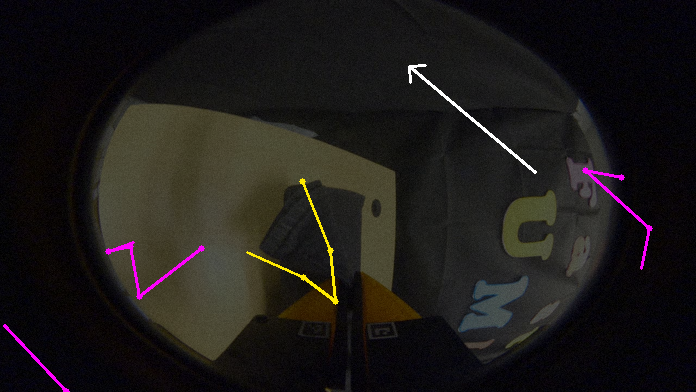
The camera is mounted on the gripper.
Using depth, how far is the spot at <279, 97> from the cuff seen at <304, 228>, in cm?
96.7 cm.
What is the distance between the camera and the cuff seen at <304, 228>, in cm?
14.4 cm.
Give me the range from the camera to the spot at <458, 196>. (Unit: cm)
72.4 cm.
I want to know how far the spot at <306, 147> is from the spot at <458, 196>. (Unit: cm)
73.6 cm.
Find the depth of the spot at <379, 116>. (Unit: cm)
104.9 cm.
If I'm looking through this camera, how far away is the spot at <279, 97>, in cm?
75.5 cm.
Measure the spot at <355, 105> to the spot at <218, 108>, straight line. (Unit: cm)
86.2 cm.
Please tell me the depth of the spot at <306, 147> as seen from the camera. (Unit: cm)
36.3 cm.
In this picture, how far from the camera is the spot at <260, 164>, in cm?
27.5 cm.
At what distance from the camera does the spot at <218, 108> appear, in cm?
68.8 cm.
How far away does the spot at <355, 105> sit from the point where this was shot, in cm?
90.7 cm.
